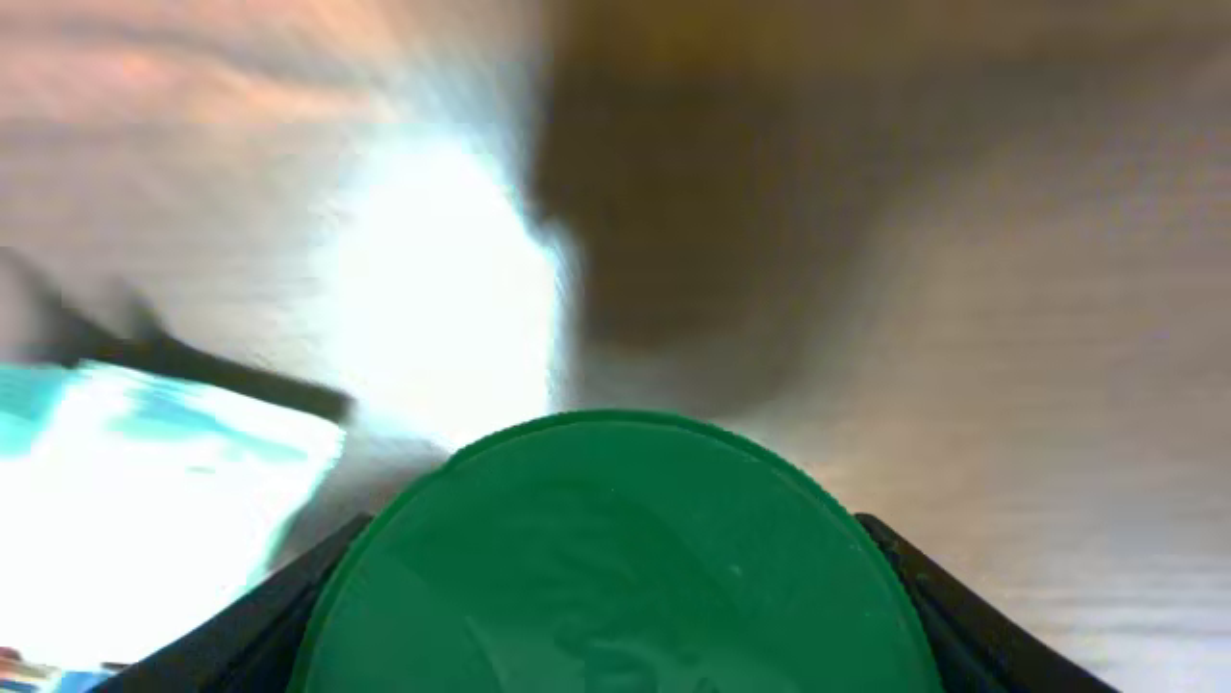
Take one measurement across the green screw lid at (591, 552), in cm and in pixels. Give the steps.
Real size ≈ 5.7 cm
Edges: (351, 552), (876, 552)
Size in pixels = 876 − 351 = 525 px
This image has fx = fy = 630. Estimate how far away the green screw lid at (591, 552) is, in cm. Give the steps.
Depth = focal length × real size ÷ size in pixels = 630 × 5.7 ÷ 525 = 6.8 cm
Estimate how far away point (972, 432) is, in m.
0.151
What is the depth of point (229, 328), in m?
0.145
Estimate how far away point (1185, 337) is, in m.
0.134
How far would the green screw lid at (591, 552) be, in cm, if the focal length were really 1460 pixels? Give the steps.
Depth = focal length × real size ÷ size in pixels = 1460 × 5.7 ÷ 525 = 15.9 cm
